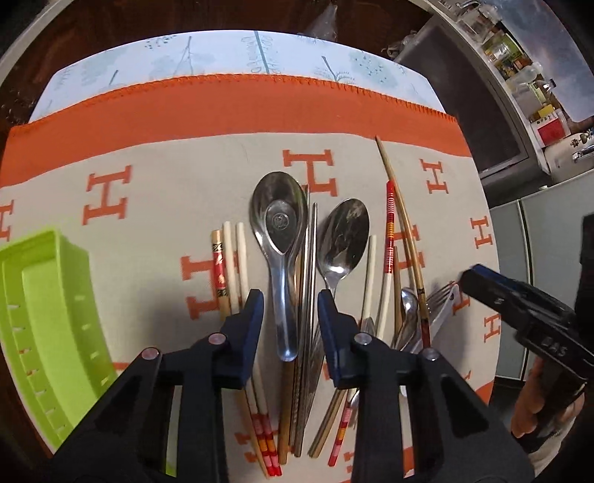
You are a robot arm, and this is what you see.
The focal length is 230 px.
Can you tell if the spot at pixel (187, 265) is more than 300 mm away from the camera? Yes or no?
no
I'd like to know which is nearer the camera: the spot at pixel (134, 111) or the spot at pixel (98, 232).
spot at pixel (98, 232)
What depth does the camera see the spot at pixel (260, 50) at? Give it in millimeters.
213
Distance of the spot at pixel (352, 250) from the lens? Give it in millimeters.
166
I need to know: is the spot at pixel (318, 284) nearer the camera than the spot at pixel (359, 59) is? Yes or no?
yes
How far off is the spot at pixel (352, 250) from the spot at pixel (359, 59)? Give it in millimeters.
299
